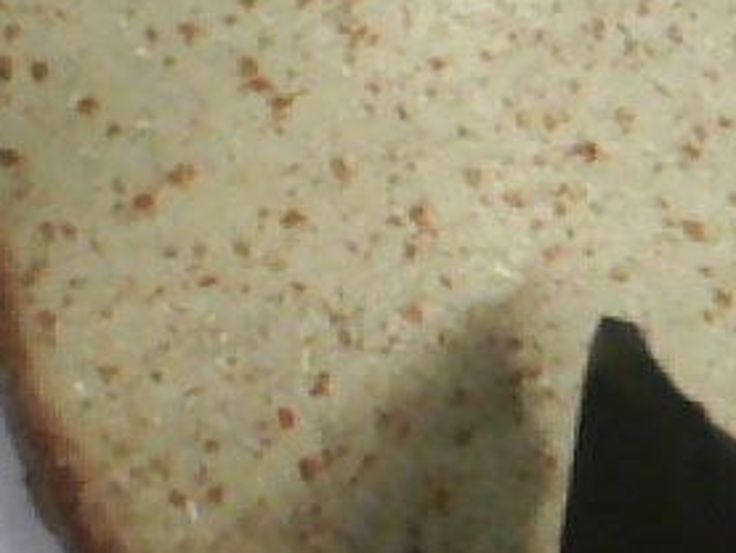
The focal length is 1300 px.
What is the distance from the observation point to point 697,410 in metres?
0.10

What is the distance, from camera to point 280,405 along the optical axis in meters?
0.13

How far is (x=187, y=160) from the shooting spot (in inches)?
5.18

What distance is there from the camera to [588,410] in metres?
0.12

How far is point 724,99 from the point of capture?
161mm

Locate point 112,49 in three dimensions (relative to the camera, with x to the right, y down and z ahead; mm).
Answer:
(-26, -23, 130)

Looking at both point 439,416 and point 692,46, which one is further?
point 692,46

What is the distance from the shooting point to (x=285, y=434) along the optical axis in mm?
133

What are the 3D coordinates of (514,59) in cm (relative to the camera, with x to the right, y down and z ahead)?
(1.7, -2.5, 14.9)

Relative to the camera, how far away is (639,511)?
0.11 m

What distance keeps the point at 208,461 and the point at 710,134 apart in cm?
7.3

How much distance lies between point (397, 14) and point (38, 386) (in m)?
0.06

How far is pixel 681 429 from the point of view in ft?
0.34

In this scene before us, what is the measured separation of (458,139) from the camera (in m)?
0.14

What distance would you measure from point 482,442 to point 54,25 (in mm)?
62

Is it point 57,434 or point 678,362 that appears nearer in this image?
point 57,434

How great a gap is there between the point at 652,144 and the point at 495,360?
0.03 meters

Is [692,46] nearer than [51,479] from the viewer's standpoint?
No

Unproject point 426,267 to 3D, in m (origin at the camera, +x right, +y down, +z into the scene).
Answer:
(0.006, -0.001, 0.140)

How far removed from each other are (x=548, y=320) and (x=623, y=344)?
26 mm

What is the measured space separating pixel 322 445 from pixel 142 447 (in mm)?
18
